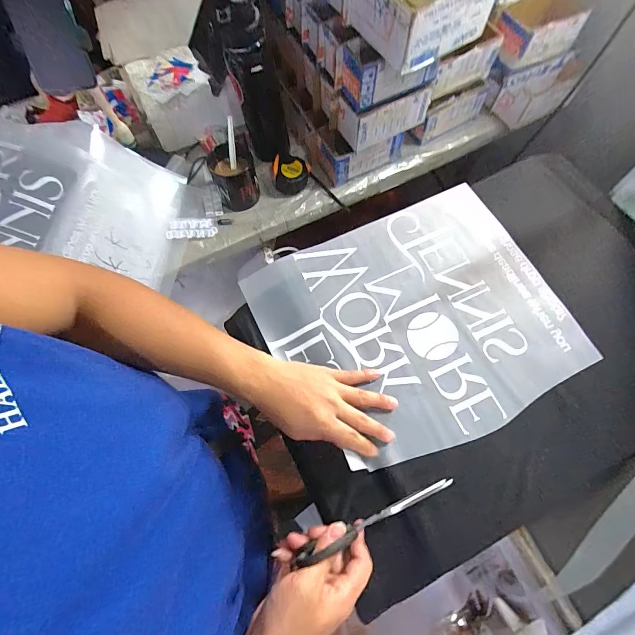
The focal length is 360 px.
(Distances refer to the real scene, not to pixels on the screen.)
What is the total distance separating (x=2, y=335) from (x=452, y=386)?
0.434m

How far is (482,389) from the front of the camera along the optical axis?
44.6 centimetres

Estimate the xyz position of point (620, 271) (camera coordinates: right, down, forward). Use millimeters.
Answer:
(471, -71, 555)

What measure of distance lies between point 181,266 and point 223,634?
1.886ft

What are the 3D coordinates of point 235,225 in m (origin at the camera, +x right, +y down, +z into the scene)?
(-0.164, -0.183, 0.712)

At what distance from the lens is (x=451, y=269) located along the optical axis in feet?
1.669

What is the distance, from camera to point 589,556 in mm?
454

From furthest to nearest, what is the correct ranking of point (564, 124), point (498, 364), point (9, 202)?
1. point (564, 124)
2. point (9, 202)
3. point (498, 364)

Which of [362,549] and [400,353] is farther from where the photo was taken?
[400,353]

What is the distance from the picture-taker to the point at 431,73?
1.949 ft

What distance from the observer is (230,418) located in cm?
66.7

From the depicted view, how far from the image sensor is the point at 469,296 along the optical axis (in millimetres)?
492

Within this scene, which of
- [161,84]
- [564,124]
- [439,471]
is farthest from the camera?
[564,124]

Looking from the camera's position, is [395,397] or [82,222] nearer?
[395,397]

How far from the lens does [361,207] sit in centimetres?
76.9

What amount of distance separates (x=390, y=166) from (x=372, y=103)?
6.80 inches

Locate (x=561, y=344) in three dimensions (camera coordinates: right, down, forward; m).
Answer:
(0.316, 0.035, 0.463)

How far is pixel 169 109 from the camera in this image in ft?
2.320

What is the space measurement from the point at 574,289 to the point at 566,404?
0.794 feet

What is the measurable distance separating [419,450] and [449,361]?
0.119 meters

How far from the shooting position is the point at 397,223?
1.772 feet

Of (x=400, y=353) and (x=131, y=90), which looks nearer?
(x=400, y=353)

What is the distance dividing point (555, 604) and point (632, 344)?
1.238 ft
